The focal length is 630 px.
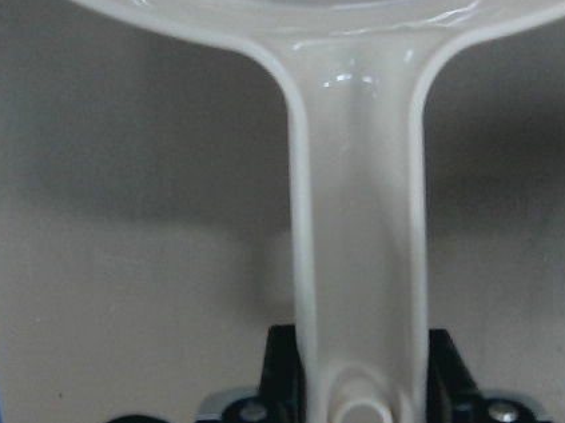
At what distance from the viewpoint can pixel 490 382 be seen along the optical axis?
0.238 meters

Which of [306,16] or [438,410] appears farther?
[306,16]

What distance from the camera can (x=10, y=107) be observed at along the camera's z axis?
21.1 centimetres

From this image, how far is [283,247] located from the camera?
8.80 inches

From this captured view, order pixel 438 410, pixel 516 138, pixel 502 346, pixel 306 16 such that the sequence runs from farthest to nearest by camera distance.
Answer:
1. pixel 502 346
2. pixel 516 138
3. pixel 306 16
4. pixel 438 410

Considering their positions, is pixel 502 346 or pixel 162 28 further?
pixel 502 346

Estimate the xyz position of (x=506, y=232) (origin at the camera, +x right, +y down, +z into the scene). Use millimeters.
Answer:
(81, 8, 220)

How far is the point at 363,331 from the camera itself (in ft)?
0.499

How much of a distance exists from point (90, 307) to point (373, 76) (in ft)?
0.459

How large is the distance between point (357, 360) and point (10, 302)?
0.463 feet

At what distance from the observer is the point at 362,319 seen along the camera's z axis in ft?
0.499

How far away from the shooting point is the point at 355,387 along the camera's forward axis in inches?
5.94

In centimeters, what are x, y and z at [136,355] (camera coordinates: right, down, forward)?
(-5.4, 5.4, 23.7)

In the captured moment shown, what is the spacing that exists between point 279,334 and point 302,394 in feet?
0.049

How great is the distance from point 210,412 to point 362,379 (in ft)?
0.164

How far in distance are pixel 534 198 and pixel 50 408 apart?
197mm

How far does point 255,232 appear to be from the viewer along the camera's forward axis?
0.728ft

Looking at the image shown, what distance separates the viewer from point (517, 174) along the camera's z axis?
0.702 feet

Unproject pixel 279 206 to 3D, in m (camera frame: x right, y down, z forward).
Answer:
(-0.001, -0.002, 0.219)

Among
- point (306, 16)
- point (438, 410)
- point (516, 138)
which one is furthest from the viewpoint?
point (516, 138)

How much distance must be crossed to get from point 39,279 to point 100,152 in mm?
53

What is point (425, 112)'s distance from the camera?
0.685 feet

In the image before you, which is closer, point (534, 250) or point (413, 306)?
point (413, 306)
